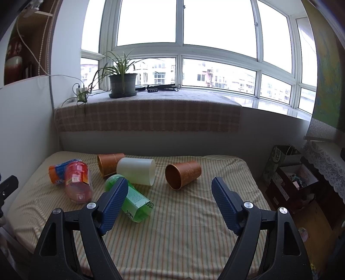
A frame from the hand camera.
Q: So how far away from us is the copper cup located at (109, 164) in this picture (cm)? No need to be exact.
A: Estimated at 35 cm.
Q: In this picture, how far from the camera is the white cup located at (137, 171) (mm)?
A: It's about 326 mm away.
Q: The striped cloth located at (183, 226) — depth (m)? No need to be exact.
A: Close to 0.25 m.
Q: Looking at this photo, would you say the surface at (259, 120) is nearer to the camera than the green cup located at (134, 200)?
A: no
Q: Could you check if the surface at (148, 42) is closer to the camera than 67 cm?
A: no
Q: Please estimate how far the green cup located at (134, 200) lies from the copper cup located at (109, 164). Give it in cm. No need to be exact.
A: Roughly 16 cm.
